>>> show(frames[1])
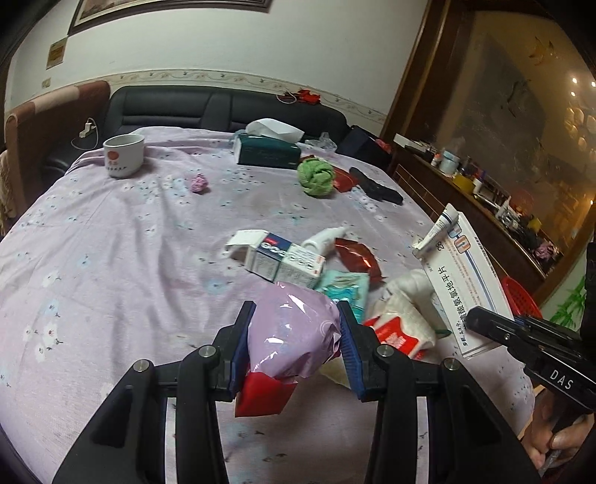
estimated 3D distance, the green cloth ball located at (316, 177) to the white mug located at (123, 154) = 36.6 cm
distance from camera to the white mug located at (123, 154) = 29.0 cm
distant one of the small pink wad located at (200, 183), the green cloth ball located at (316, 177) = the green cloth ball
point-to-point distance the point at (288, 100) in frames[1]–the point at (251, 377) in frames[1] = 166.8 cm
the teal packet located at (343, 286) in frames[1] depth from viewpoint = 23.7 cm
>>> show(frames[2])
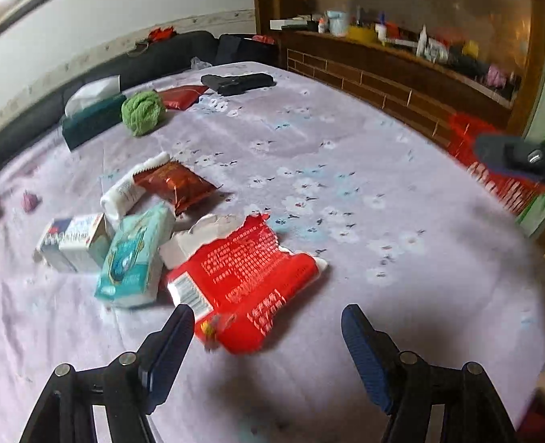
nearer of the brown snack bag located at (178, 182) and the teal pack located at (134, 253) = the teal pack
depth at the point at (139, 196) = 21.9 cm
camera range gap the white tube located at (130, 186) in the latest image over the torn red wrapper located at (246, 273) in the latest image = 4.6 cm
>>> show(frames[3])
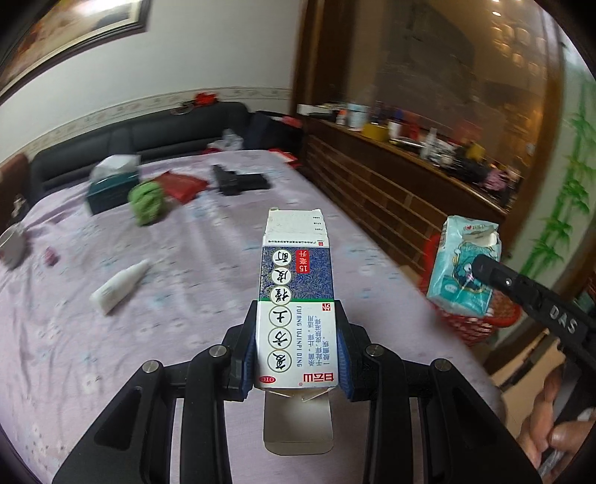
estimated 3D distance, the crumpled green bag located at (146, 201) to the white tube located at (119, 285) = 17.7 cm
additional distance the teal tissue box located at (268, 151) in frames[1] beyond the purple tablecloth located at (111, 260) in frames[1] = 28.2 cm
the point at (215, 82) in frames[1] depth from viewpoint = 128.7 cm
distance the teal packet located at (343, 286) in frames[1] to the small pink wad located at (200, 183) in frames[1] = 27.0 cm
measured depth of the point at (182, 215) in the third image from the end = 28.8 cm
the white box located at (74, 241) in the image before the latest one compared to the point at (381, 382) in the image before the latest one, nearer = the point at (381, 382) in the image before the latest one
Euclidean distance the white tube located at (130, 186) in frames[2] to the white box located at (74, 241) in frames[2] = 7.8 cm
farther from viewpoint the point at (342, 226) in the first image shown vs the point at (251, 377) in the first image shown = the point at (342, 226) in the first image shown
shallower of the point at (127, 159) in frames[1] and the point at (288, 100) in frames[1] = the point at (127, 159) in frames[1]
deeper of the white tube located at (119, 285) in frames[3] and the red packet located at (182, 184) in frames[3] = the red packet
